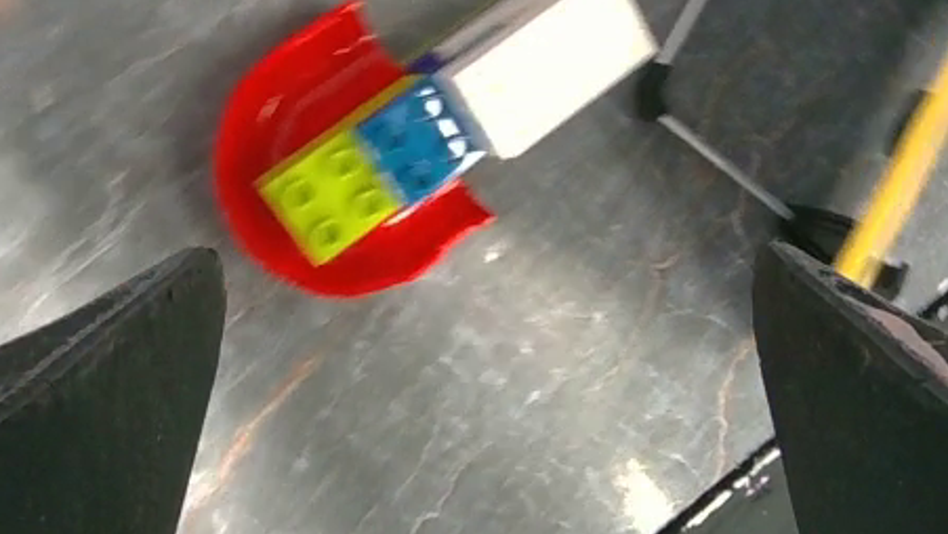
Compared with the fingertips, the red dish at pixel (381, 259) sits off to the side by 0.038m to the left.
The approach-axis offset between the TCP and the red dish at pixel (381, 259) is 0.096m.
